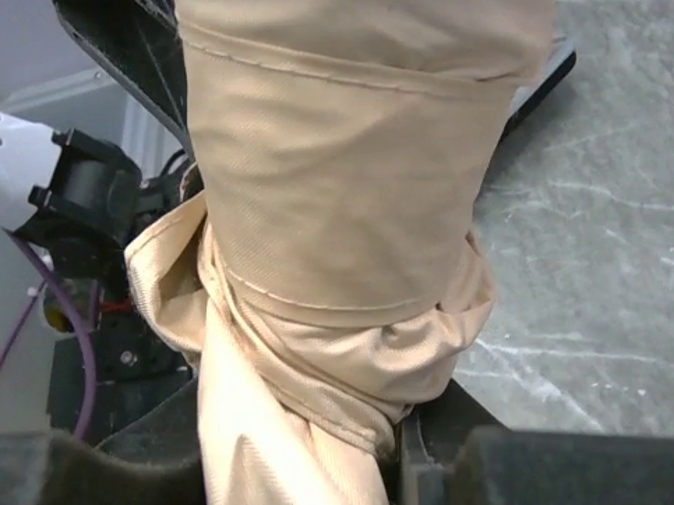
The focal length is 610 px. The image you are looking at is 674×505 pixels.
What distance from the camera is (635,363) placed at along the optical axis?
40.2 cm

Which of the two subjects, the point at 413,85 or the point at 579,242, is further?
the point at 579,242

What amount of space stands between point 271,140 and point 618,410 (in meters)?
0.391

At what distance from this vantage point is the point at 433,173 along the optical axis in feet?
0.247

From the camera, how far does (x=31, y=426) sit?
0.505 metres

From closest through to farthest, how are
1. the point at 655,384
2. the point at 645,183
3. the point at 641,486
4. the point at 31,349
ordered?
1. the point at 641,486
2. the point at 655,384
3. the point at 645,183
4. the point at 31,349

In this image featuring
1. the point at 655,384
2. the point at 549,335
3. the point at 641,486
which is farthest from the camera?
the point at 549,335

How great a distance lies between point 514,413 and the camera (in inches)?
16.08

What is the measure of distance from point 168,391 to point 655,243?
39.2 cm

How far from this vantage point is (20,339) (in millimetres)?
552

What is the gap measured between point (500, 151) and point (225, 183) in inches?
18.47

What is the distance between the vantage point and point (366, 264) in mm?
78

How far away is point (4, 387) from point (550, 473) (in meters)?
0.591

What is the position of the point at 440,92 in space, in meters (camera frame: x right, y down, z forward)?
(0.012, -0.019, 0.070)

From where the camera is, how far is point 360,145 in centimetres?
7.1

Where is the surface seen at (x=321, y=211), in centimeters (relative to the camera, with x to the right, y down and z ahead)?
(-0.2, -0.5, 7.5)

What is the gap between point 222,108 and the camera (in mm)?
74

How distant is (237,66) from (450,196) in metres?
0.031

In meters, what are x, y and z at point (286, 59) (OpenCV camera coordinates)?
(-0.006, -0.022, 0.068)

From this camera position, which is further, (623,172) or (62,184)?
(623,172)

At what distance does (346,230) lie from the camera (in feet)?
0.248

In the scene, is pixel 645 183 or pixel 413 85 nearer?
pixel 413 85

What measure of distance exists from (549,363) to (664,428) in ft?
0.269
